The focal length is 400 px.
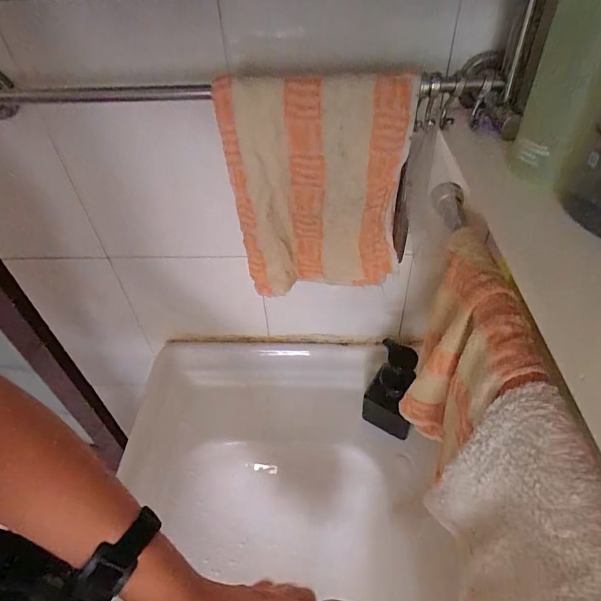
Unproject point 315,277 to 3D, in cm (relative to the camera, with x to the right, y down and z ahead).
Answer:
(1.7, -2.6, 44.8)

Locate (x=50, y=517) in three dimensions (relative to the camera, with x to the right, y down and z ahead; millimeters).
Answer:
(-202, 176, 325)

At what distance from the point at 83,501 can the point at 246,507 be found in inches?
10.57

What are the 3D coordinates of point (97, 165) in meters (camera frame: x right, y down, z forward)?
(-0.230, -0.153, 0.455)

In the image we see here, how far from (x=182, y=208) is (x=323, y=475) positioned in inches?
15.62

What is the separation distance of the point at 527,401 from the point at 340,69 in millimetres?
272

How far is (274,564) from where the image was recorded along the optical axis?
1.741ft

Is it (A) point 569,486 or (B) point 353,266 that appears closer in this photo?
(A) point 569,486

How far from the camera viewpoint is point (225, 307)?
0.591 metres

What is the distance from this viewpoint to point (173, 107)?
0.380 metres

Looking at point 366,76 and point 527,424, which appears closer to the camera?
point 527,424

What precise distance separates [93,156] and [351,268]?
0.312 m

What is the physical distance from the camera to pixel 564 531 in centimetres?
18.2

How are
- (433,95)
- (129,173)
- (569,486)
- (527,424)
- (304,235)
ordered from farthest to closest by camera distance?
1. (129,173)
2. (304,235)
3. (433,95)
4. (527,424)
5. (569,486)

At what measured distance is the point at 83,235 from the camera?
1.686 feet

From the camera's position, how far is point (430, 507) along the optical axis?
0.311 m

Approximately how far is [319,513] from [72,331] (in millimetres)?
456

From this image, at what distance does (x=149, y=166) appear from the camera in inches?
17.71

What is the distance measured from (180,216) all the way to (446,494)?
1.325ft

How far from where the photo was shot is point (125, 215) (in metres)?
0.498

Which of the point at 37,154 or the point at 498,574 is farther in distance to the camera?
the point at 37,154

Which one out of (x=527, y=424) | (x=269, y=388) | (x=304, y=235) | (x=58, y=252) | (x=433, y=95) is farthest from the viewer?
(x=269, y=388)

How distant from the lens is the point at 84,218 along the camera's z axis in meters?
0.499
